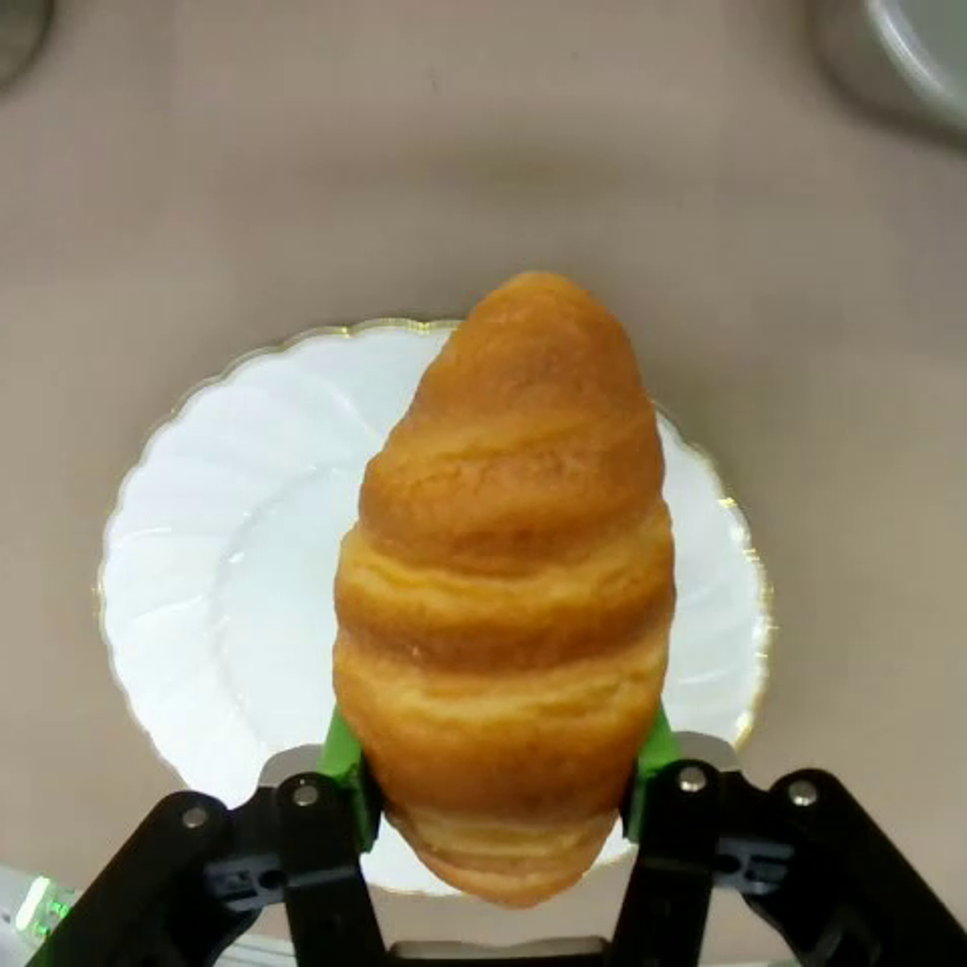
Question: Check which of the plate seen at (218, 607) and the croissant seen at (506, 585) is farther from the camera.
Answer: The plate, I'd say.

